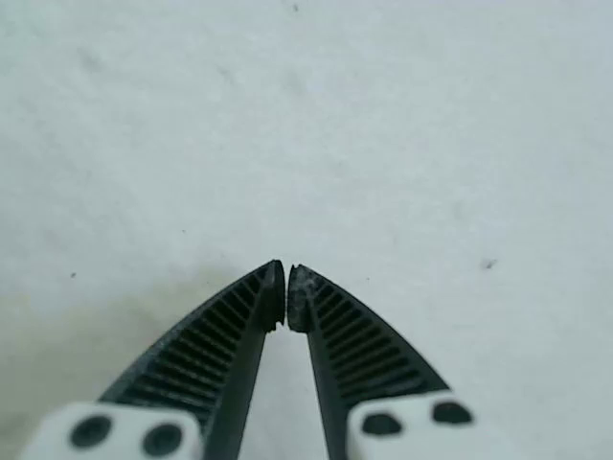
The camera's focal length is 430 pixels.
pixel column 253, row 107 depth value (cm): 16
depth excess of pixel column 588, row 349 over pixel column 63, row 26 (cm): 4
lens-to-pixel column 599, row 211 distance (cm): 19
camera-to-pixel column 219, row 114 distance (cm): 15
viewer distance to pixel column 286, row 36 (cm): 16
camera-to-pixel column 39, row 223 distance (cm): 14
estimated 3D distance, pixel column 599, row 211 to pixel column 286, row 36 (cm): 15
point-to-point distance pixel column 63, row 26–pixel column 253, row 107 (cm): 7
